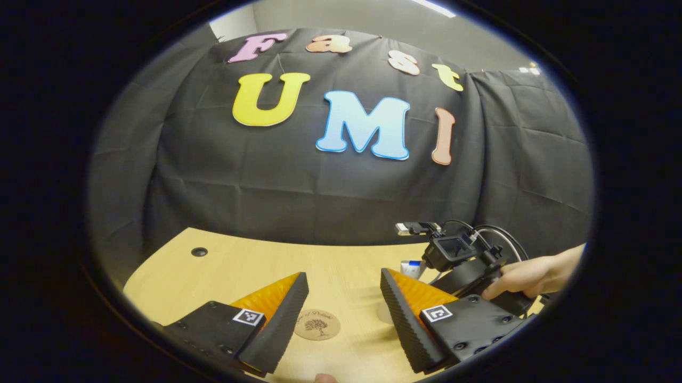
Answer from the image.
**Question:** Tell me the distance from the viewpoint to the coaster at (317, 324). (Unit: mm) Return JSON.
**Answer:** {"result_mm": 260}

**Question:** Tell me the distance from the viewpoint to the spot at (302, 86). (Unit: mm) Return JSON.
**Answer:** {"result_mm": 625}

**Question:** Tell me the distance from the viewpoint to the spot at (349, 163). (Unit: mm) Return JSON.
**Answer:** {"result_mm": 716}

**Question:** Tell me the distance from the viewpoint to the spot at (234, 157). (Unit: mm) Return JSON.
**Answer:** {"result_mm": 619}

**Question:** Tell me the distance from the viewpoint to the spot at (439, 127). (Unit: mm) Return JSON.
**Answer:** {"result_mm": 736}

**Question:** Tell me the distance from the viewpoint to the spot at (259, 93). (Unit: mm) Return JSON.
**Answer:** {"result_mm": 590}

